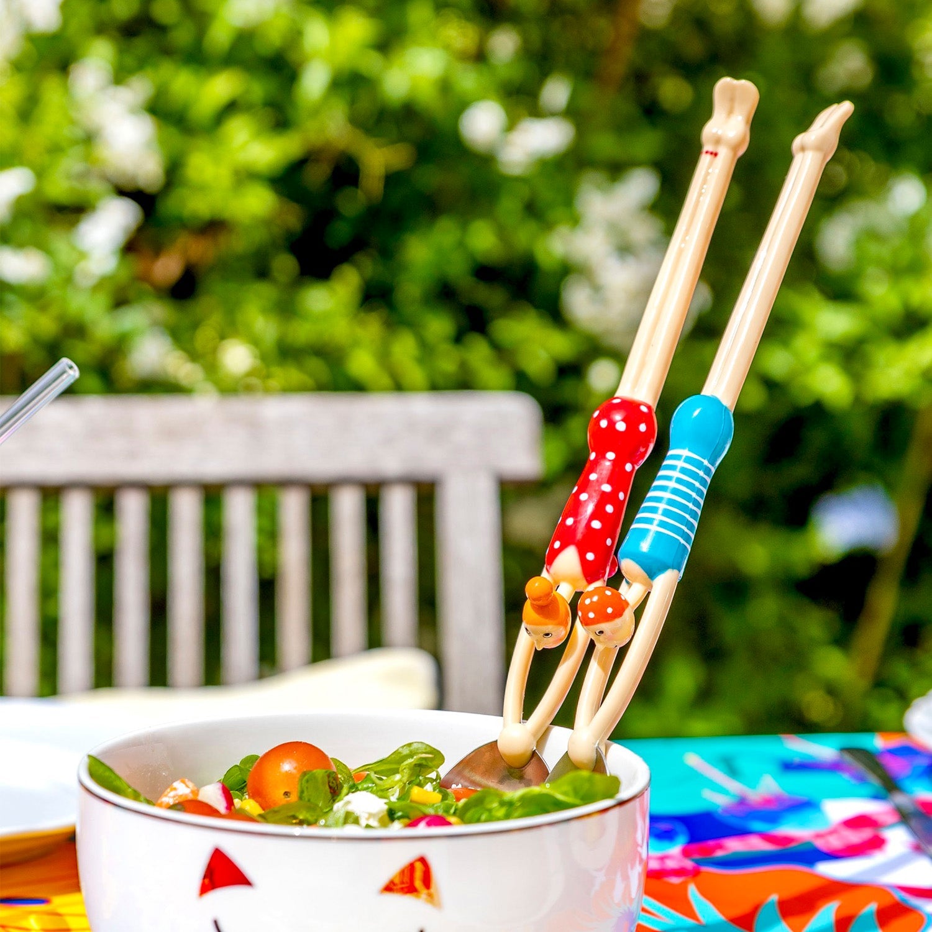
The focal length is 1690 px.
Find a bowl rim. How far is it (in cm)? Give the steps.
Pixel: (348, 831)
Opposite edges: (77, 779), (637, 798)
Size in pixels = sqrt((637 - 77)^2 + (798 - 779)^2) = 560 px
True size: about 18.9 cm
Depth = focal length * true size / size in pixels = 1690 * 18.9 / 560 = 57.0 cm
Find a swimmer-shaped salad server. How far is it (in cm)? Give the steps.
Pixel: (611, 463)
Opposite edges: (499, 788), (745, 83)
Size in pixels = sqrt((745 - 499)^2 + (788 - 83)^2) = 747 px
True size: about 28.9 cm
Depth = focal length * true size / size in pixels = 1690 * 28.9 / 747 = 65.4 cm
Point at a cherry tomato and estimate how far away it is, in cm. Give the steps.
Pixel: (283, 772)
Opposite edges: (249, 797), (319, 747)
Size in pixels = sqrt((319 - 249)^2 + (797 - 747)^2) = 86 px
True size: about 3.3 cm
Depth = focal length * true size / size in pixels = 1690 * 3.3 / 86 = 64.8 cm
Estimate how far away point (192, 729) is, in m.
0.679
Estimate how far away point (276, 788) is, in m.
0.640
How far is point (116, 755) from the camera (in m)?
0.645
